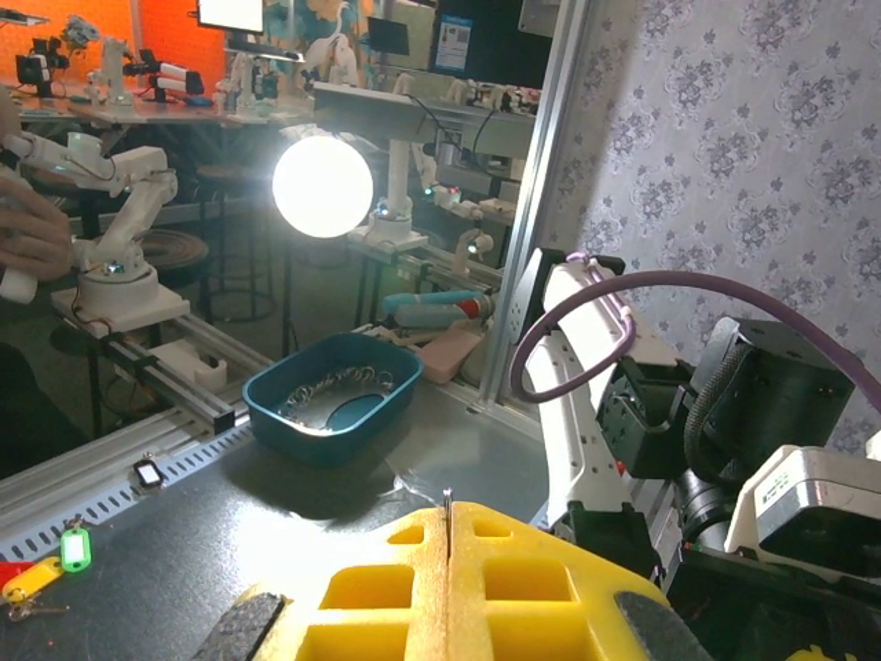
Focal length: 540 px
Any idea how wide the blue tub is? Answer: 25.1 centimetres
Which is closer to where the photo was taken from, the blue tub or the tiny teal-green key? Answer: the tiny teal-green key
